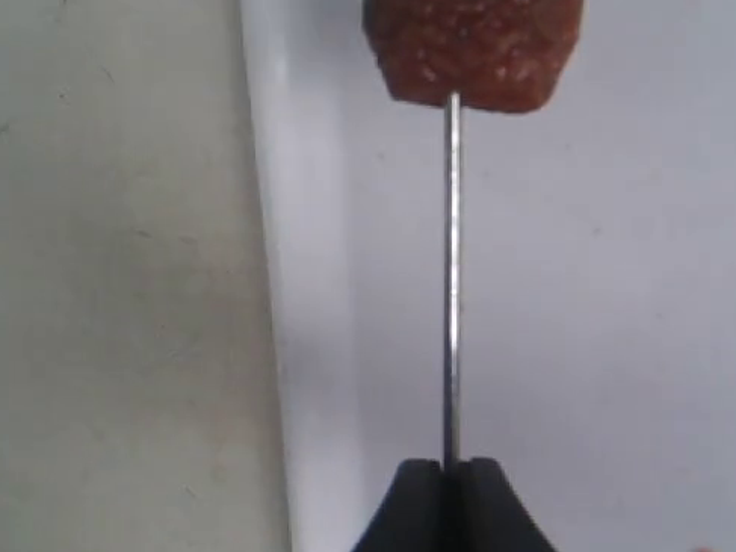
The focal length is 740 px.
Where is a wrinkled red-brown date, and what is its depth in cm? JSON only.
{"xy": [490, 38], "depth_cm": 9.8}
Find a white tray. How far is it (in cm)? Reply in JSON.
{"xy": [697, 344], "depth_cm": 13.0}
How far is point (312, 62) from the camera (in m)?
0.159
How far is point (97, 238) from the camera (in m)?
0.224
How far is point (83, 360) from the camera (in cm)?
24.6
